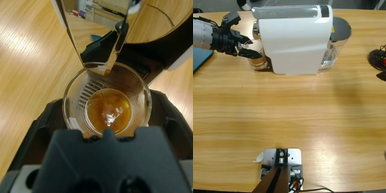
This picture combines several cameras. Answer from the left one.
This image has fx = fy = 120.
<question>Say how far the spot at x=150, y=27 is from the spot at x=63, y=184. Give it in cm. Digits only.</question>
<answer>8.0</answer>
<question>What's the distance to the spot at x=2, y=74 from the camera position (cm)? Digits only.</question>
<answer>23.7</answer>
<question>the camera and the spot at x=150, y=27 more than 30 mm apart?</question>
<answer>yep</answer>
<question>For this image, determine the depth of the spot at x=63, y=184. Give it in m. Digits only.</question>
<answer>0.039</answer>
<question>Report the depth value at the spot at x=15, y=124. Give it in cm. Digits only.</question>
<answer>21.2</answer>
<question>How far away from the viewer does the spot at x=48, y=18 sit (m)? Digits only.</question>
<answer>0.262</answer>
